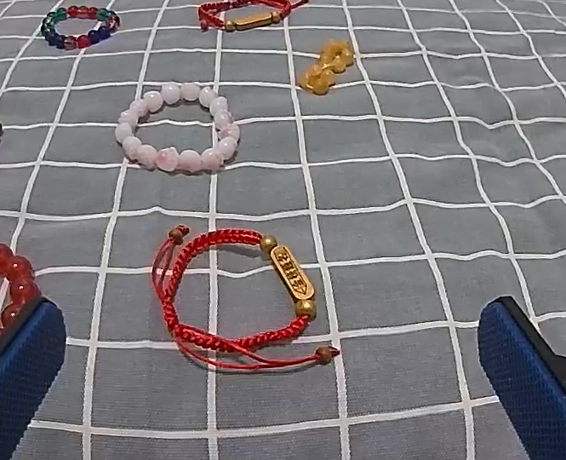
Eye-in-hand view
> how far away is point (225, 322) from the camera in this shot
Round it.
Approx. 0.21 m
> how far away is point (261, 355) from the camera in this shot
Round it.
Approx. 0.20 m
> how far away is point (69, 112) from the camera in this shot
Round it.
Approx. 0.29 m
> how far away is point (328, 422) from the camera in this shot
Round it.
Approx. 0.19 m
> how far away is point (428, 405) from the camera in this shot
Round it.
Approx. 0.19 m
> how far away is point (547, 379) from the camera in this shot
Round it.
Approx. 0.08 m
